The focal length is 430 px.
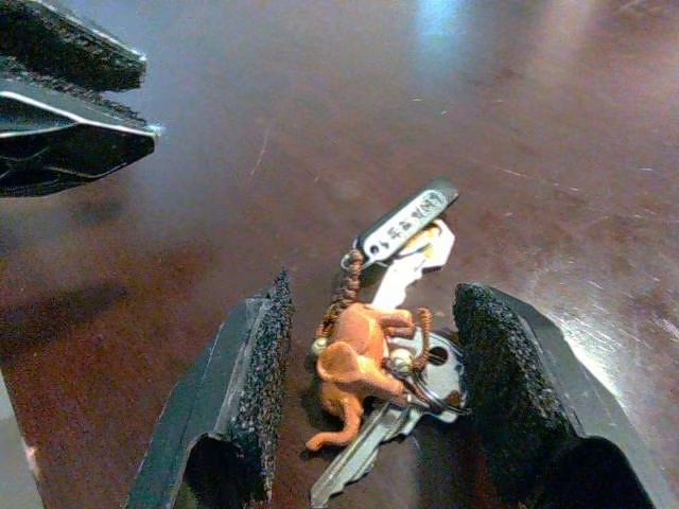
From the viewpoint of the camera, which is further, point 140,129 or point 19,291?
point 19,291

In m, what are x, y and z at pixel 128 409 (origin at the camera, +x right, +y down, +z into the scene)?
(-0.056, 0.042, 0.113)

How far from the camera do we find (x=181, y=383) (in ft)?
0.245

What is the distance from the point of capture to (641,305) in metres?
0.119

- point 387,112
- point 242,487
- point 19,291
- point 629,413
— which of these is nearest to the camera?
point 242,487

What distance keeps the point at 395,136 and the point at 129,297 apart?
0.121 m

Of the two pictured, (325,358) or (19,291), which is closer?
(325,358)

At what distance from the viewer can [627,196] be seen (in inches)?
5.80

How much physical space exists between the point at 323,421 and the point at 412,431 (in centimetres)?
2.2

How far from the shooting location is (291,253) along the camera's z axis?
0.145 m

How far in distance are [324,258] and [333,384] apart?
0.164 feet

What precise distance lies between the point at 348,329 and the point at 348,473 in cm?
3.2

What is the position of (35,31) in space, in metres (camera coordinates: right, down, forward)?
(-0.085, -0.061, 0.120)

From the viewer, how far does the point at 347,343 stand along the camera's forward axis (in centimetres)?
10.4

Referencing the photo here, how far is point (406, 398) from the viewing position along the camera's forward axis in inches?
4.02

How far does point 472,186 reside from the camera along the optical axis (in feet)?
0.514

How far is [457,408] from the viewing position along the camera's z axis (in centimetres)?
10.1

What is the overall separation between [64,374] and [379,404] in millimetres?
91

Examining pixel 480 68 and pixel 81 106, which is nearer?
pixel 81 106

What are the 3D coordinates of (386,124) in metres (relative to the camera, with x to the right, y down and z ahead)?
(0.021, -0.056, 0.192)

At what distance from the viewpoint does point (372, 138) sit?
18.4cm

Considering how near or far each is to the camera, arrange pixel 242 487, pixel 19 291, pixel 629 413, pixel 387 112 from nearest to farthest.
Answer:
pixel 242 487
pixel 629 413
pixel 19 291
pixel 387 112
